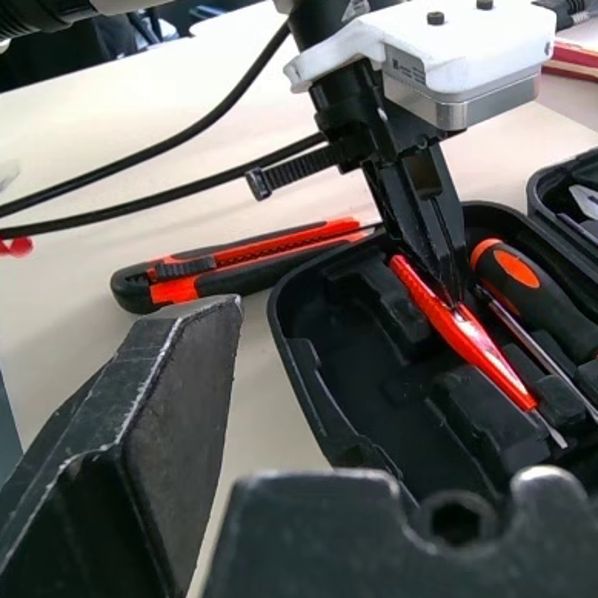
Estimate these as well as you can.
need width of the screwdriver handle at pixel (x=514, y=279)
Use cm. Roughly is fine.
2 centimetres
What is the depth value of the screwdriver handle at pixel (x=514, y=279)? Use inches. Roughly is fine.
11 inches
